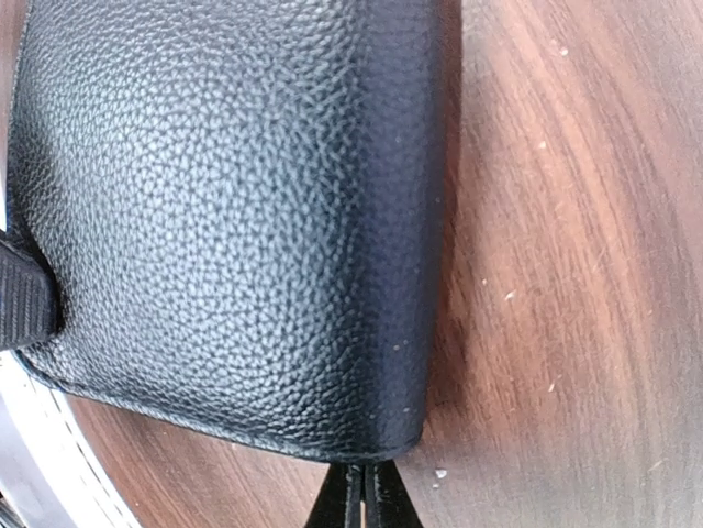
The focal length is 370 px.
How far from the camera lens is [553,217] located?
0.07 m

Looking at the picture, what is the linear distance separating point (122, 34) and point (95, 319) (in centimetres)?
6.9

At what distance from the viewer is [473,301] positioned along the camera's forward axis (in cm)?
8.2

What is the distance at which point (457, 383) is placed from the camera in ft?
0.28

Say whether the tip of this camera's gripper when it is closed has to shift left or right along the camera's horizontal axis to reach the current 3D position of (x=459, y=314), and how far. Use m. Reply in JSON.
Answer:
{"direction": "right", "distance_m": 0.022}

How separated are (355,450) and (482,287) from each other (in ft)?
0.15

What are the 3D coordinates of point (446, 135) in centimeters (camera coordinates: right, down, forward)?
(1.9, -2.7, 7.6)

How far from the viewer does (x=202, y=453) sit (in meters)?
0.12

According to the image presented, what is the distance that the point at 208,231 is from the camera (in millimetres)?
67

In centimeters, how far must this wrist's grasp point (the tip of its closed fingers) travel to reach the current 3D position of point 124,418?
11.1

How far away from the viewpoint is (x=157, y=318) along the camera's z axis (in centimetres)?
7.2

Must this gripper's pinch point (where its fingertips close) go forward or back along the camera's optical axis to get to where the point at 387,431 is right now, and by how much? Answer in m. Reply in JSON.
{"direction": "back", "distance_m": 0.017}

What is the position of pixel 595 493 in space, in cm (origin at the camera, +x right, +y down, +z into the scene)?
(7.2, 6.9, 8.1)

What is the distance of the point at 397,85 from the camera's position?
64 mm

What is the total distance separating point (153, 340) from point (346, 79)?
0.07 m

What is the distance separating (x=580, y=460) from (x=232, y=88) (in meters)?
0.12

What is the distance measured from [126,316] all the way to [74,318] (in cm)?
2.0

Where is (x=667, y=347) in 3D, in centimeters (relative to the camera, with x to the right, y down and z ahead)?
(7.8, 2.1, 6.9)

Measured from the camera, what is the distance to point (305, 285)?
0.220ft

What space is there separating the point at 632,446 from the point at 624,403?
0.054ft

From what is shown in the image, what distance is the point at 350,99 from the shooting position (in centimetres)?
6.3

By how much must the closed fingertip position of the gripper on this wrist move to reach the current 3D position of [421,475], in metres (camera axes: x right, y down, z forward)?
(0.017, 0.007, 0.003)
